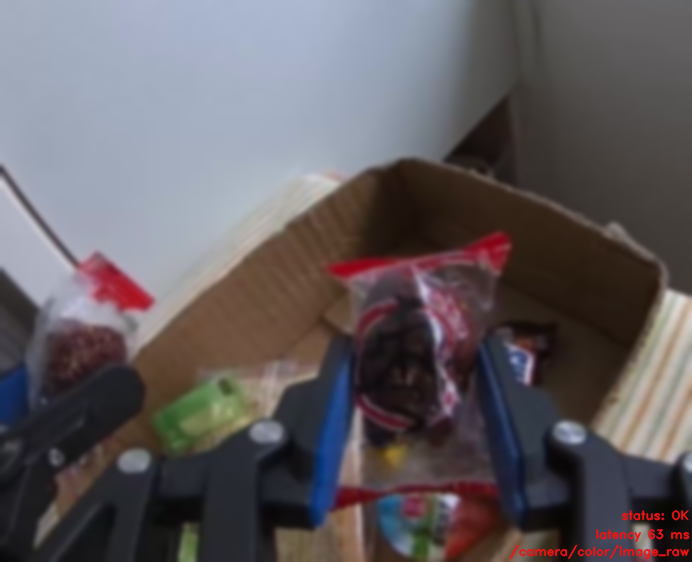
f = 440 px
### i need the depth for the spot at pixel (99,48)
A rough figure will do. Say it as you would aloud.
Twenty-three centimetres

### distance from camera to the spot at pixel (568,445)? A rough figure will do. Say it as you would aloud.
Seven centimetres

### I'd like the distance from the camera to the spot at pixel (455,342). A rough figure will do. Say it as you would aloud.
Eleven centimetres

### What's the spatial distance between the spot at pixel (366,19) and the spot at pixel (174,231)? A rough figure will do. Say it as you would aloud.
Twenty-six centimetres

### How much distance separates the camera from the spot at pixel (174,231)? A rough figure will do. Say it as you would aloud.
Thirty-two centimetres

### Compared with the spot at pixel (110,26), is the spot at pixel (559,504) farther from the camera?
No

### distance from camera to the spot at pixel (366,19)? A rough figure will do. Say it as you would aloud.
Thirty-seven centimetres

